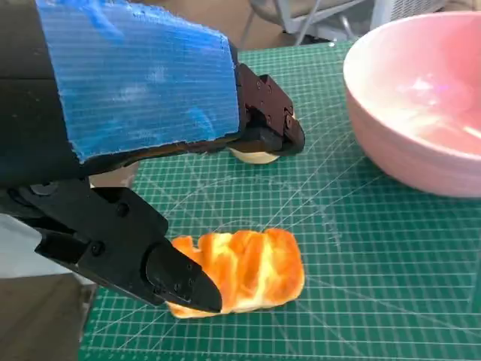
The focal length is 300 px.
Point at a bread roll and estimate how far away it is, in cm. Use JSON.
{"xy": [256, 268], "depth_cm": 20.6}
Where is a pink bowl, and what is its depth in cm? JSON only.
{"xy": [413, 71], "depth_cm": 30.5}
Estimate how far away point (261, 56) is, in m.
0.460
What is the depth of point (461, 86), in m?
0.303
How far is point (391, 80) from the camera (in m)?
0.303
